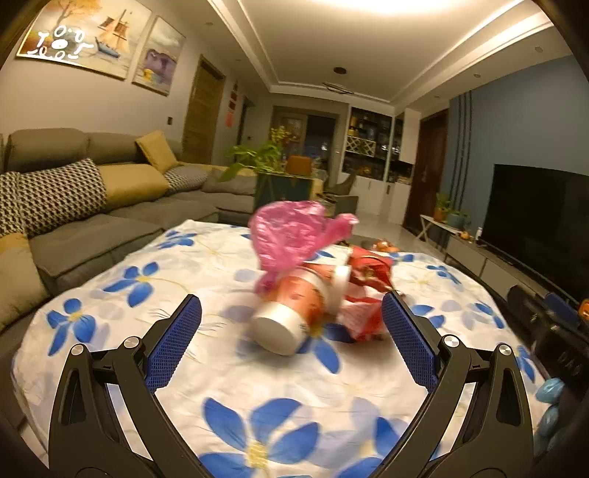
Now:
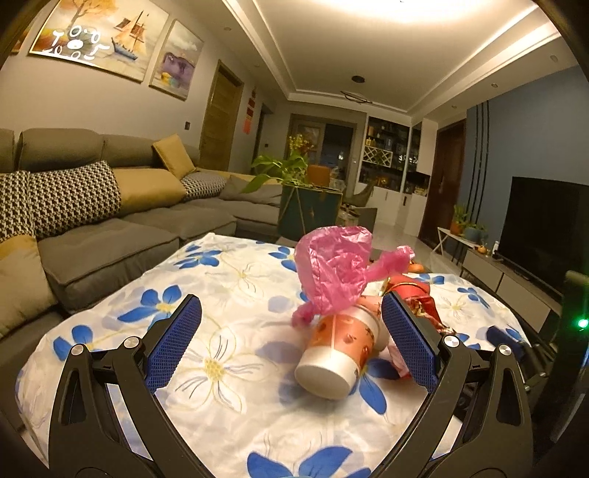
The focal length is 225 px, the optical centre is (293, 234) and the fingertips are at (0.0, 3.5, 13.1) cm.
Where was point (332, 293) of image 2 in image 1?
[277, 253]
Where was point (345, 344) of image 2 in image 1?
[292, 300]
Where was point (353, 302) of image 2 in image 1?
[297, 262]
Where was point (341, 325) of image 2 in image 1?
[290, 285]
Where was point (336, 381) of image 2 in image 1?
[284, 334]
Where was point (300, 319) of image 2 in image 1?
[263, 288]
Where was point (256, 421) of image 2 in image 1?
[214, 371]
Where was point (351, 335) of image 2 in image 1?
[297, 293]
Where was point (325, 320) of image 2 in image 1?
[278, 282]
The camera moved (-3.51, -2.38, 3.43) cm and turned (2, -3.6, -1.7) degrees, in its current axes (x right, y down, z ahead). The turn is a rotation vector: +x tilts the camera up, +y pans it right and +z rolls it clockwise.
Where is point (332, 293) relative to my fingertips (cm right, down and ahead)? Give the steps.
Same point in image 1: (277, 253)
Lens distortion: small
Without the rotation = (277, 253) rotated by (-2, 3.6, 1.7) degrees = (290, 261)
Parallax in x = 290 − 332 = -42 px
Pixels from centre = 290 − 293 = -3 px
Depth = (focal length × move right − pixels from centre × move ahead) ÷ parallax = (225 × (-3.51) − (-3) × 3.43) ÷ (-42) = (-789.75 − (-10.29)) ÷ (-42) = -779.46 ÷ (-42) = 18.6 cm
Right of the camera ≈ 3.3 cm
Down from the camera ≈ 5.1 cm
Offset = (right, down, depth) − fingertips = (3.3, 5.1, 18.6) − (0.0, 3.5, 13.1) = (3.3, 1.6, 5.5) cm
Is that point where the fingertips would close? no
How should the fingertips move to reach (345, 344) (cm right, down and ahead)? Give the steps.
Same point in image 1: (292, 300)
Lens distortion: too large to triangulate
Estimated depth ≈ 17.5 cm
Right of the camera ≈ 4.6 cm
Down from the camera ≈ 9.5 cm
Offset = (right, down, depth) − fingertips = (4.6, 9.5, 17.5) − (0.0, 3.5, 13.1) = (4.6, 6.0, 4.4) cm
Is that point where the fingertips would close? no
